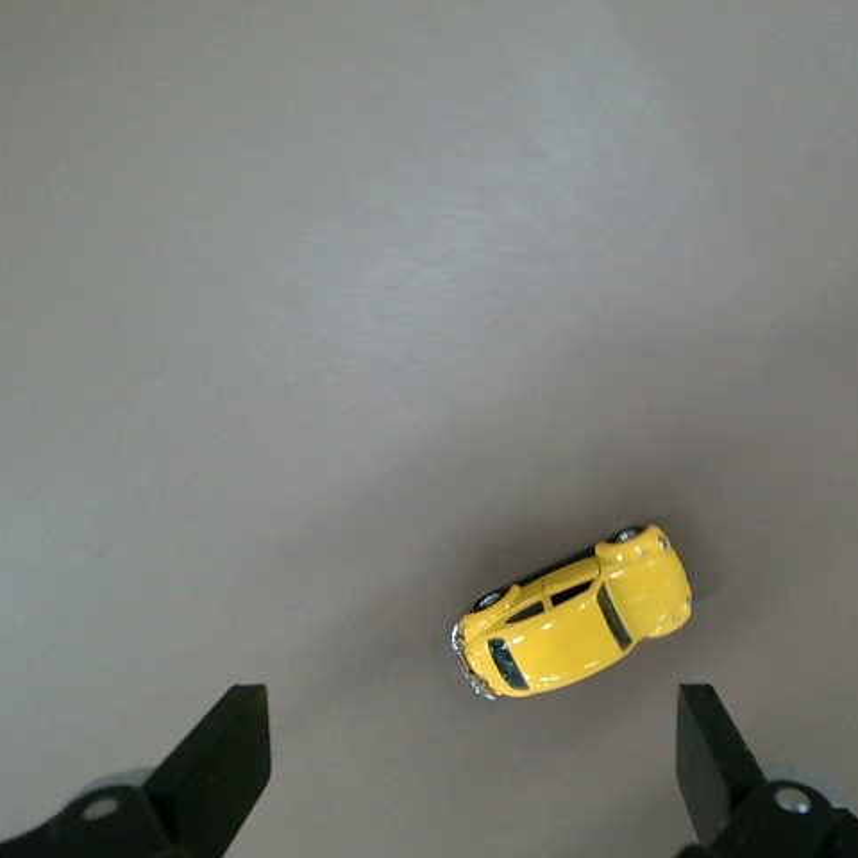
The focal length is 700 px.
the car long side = 109mm
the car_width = 47mm
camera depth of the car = 288mm
